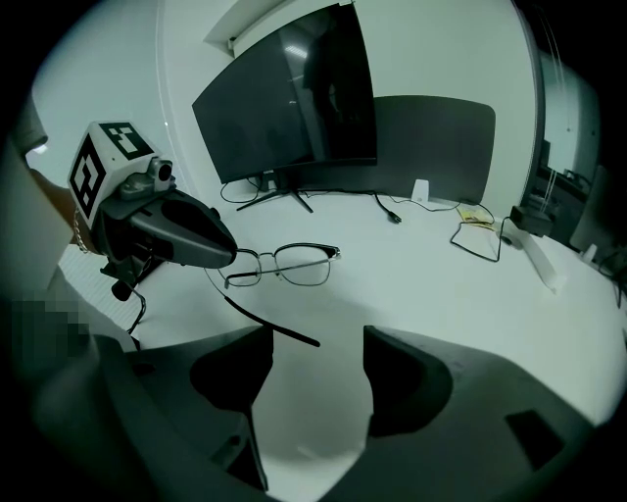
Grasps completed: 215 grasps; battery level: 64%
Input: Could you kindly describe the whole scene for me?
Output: A pale desk stands against a light wall, with a dark monitor on a stand and a dark panel behind it. A pair of eyeglasses is near the middle, next to a dark gripper carrying a white block with black-and-white square markers. Cables and a few small items lie further back, and the jaws of another gripper show at the bottom.
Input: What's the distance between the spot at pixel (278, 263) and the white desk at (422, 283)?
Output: Approx. 20.9 centimeters
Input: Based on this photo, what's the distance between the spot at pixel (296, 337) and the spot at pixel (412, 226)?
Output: Approx. 27.4 centimeters
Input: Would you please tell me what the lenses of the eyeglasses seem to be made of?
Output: They seem to be made of clear plastic or glass.
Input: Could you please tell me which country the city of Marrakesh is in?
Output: Marrakesh is in Morocco.
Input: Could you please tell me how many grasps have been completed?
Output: 215 grasps have been completed.
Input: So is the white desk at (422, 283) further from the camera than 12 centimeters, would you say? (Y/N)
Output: Y
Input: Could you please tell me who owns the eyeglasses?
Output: I'm sorry, but the photo doesn't show who owns the eyeglasses.
